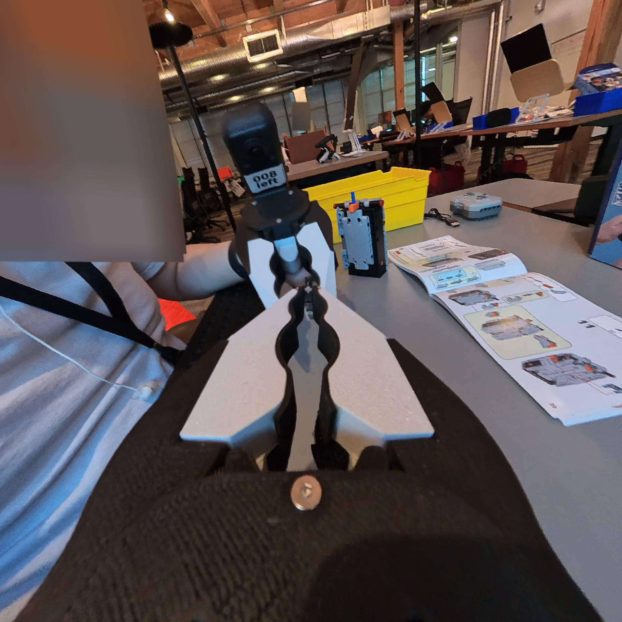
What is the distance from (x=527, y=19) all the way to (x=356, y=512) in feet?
26.04

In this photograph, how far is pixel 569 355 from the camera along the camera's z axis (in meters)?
0.21

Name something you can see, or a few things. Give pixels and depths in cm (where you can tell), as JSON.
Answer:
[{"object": "slender grey rod assembly", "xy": [309, 303]}, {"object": "yellow bin", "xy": [387, 198]}, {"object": "open instruction booklet", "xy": [504, 303], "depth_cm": 28.0}, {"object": "grey hub", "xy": [476, 203], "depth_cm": 50.5}, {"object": "grey-black block model", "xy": [363, 235], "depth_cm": 37.3}]

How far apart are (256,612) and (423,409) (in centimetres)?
5.3

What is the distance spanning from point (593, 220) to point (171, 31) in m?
3.06

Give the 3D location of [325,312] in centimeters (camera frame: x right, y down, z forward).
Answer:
(0.6, 0.1, 11.0)

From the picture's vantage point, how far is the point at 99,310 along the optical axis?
10.07 inches

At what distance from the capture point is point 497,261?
0.34m

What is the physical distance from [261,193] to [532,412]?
0.30 metres

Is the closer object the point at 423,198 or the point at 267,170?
the point at 267,170

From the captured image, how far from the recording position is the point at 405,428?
6.6cm

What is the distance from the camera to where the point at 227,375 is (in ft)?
0.26

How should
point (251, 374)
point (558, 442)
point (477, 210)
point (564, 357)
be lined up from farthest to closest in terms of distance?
point (477, 210) → point (564, 357) → point (558, 442) → point (251, 374)

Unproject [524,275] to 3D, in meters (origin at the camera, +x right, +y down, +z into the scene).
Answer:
(0.260, -0.043, 0.317)

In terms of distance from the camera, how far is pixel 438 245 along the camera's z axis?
0.46 m

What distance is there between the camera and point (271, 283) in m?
0.23

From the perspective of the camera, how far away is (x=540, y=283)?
0.959 feet

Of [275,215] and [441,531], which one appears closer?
[441,531]
